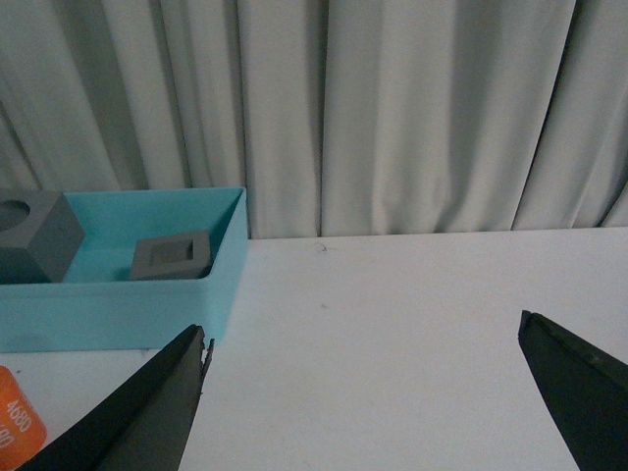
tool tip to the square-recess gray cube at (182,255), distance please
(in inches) Around 16.4 inches to the square-recess gray cube at (182,255).
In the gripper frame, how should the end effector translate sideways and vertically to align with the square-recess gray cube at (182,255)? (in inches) The sideways and vertical offset from the gripper's axis to the square-recess gray cube at (182,255) is 6.8 inches to the left and 7.4 inches down.
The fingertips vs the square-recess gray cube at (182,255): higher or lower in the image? In the image, the fingertips appear lower than the square-recess gray cube at (182,255).
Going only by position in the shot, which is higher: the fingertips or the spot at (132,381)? The fingertips are higher in the shot.
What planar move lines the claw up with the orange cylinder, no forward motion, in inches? The offset is 10.1 inches to the left and 9.2 inches down.
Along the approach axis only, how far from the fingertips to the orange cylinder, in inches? About 5.0 inches, forward only.
